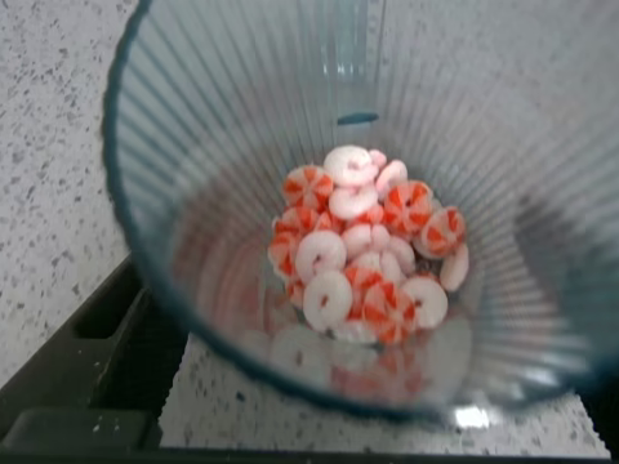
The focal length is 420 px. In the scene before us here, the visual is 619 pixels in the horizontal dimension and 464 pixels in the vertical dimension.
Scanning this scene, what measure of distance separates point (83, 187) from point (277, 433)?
12.5 centimetres

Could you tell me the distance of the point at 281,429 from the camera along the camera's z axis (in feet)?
0.473

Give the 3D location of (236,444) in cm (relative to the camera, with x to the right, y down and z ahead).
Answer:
(-2.5, 7.3, 14.4)

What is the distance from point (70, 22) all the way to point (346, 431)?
0.710 ft

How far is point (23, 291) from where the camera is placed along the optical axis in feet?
0.544

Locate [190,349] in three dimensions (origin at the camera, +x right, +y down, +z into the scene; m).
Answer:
(-0.043, 0.043, 0.154)

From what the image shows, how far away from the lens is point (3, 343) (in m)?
0.161

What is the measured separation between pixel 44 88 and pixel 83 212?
0.065 metres

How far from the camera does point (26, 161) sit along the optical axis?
0.181 metres

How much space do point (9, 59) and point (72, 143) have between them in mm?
57

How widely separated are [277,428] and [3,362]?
0.105 meters

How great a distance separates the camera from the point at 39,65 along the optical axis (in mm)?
194

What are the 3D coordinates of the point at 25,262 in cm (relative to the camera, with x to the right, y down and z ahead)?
(-11.2, 1.2, 16.9)

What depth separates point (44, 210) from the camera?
17.5cm

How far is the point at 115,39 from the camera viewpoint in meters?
0.195

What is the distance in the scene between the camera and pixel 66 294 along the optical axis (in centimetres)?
16.4

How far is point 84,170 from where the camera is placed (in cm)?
17.8
